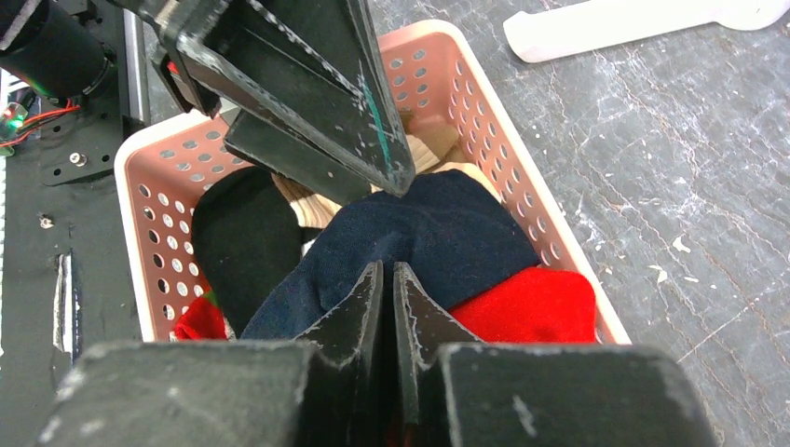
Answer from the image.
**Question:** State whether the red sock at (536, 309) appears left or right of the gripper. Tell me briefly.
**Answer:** For the red sock at (536, 309), it's right.

